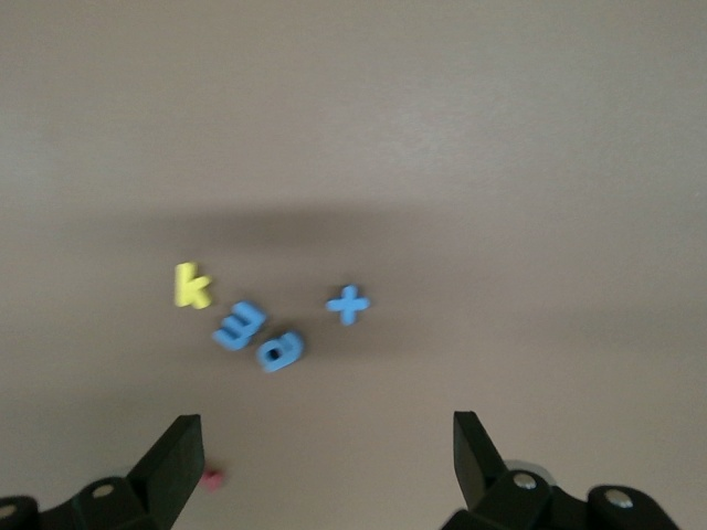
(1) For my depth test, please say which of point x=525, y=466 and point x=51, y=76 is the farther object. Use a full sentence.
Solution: For point x=525, y=466 versus point x=51, y=76, the deeper object is point x=525, y=466.
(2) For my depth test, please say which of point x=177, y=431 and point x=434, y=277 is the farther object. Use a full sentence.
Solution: For point x=177, y=431 versus point x=434, y=277, the deeper object is point x=434, y=277.
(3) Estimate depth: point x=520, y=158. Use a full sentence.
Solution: Judging by eye, point x=520, y=158 is 30.0 centimetres from the camera.
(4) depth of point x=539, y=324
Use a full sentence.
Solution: Measured from the camera, point x=539, y=324 is 32.5 centimetres away.
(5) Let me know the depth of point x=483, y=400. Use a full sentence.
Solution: The distance from the camera to point x=483, y=400 comes out to 33.9 centimetres.
